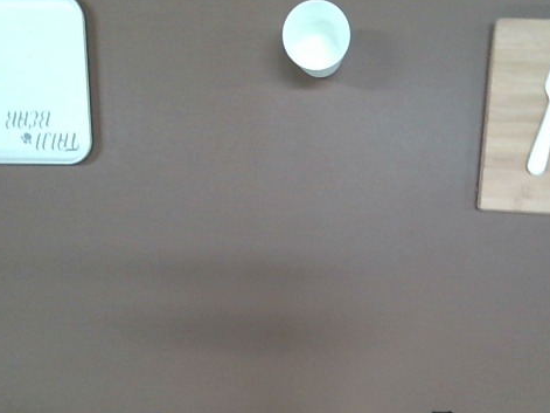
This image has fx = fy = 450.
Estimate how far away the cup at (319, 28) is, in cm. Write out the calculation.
True size ≈ 8.2 cm
Edges: (300, 67), (332, 3)
Apparent size = sqrt((332 - 300)^2 + (67 - 3)^2) = 72 px
Distance = focal length * true size / apparent size = 450 * 8.2 / 72 = 51.2 cm
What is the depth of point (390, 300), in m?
0.635
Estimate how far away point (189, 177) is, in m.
0.623
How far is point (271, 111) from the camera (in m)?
0.605
